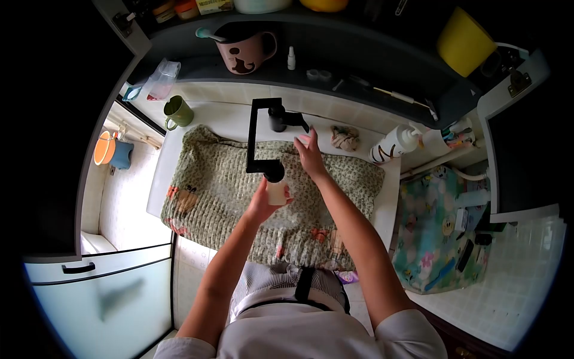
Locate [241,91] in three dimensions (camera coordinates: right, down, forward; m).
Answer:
(-0.159, -0.272, 0.520)

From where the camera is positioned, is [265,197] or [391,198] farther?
[391,198]

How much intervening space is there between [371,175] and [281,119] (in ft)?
1.101

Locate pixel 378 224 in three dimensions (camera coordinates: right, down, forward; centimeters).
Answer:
(28.3, 15.3, 53.9)

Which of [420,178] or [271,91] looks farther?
[420,178]

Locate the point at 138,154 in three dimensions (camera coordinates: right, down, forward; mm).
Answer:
(-1778, -271, 1553)

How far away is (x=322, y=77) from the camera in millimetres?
331

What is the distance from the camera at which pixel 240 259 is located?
37.7 centimetres

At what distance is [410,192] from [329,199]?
0.672 m

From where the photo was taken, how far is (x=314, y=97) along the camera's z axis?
20.31 inches

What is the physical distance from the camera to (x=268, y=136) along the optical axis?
604 mm

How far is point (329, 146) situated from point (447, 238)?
0.660m

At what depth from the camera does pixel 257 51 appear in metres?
0.296

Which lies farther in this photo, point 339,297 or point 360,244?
point 339,297

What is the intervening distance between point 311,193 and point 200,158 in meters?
0.421

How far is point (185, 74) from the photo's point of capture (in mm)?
370

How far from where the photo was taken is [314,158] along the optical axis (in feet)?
1.451

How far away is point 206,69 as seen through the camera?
1.162 ft

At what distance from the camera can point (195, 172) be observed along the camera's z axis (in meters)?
0.590

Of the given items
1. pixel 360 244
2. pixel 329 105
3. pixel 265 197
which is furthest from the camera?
pixel 329 105

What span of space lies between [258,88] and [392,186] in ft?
1.771

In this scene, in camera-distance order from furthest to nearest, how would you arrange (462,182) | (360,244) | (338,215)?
(462,182) > (338,215) > (360,244)

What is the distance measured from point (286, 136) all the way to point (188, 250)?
142.8 cm
